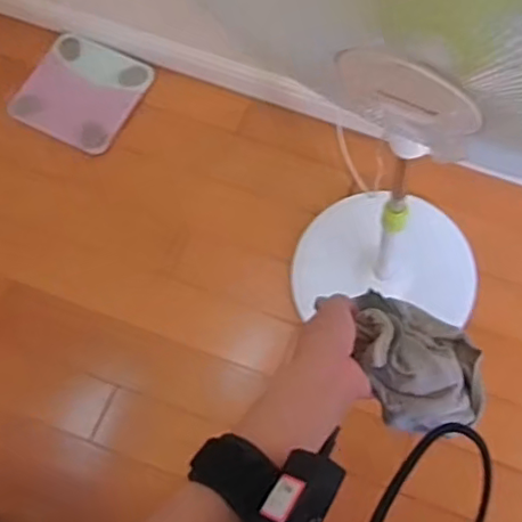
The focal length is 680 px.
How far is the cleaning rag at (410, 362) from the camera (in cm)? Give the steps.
Edges: (408, 303), (408, 433)
True size: about 10.3 cm
Size in the image = 433 - 303 = 130 px
Distance from the camera = focal length * true size / size in the image = 680 * 10.3 / 130 = 53.9 cm
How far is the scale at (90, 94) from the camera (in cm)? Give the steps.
Edges: (34, 69), (130, 116)
True size: about 25.5 cm
Size in the image = sqrt((130 - 34)^2 + (116 - 69)^2) = 107 px
Distance from the camera = focal length * true size / size in the image = 680 * 25.5 / 107 = 162.1 cm
